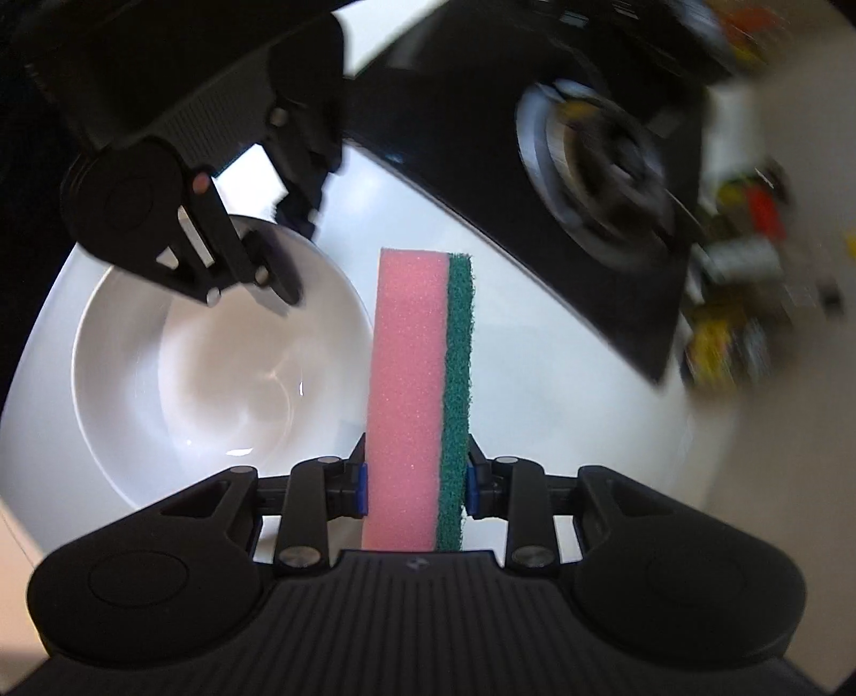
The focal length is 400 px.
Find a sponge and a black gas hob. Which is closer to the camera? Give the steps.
Sponge: at (417, 429), depth ≈ 10.7 cm
Black gas hob: at (435, 102), depth ≈ 28.4 cm
Depths: 10.7 < 28.4
Closer to the camera: sponge
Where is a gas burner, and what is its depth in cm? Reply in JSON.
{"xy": [628, 228], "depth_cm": 33.0}
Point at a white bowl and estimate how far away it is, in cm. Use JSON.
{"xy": [182, 390], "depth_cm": 22.1}
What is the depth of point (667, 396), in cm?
36.3
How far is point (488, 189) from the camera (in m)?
0.296
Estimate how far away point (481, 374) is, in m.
0.294
